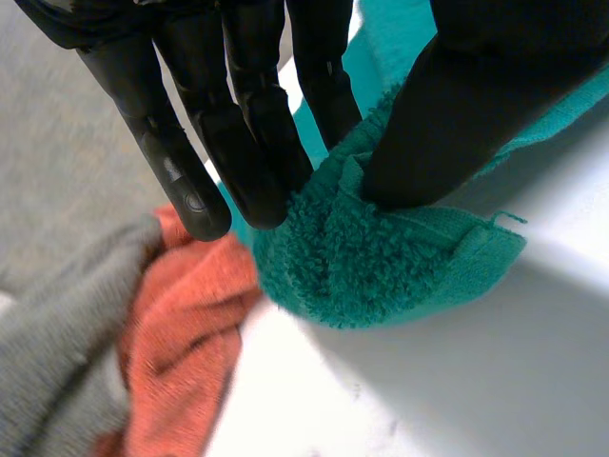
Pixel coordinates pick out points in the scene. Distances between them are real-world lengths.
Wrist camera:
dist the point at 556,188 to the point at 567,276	4 centimetres
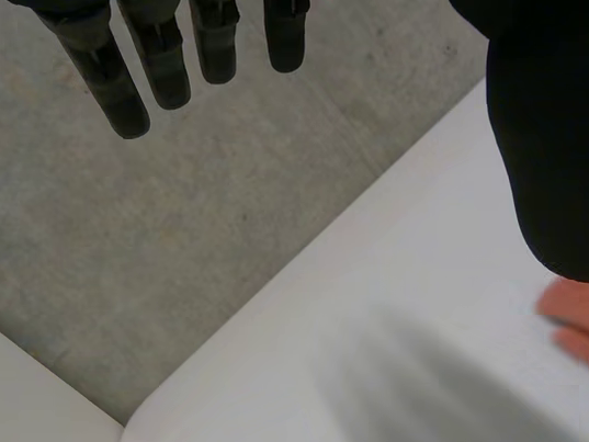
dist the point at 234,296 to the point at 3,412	32 centimetres
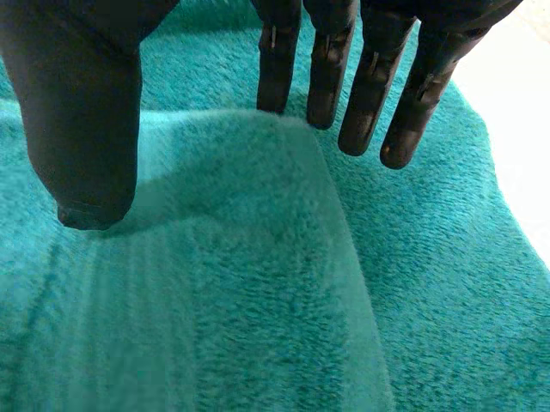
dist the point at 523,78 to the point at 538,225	23 centimetres
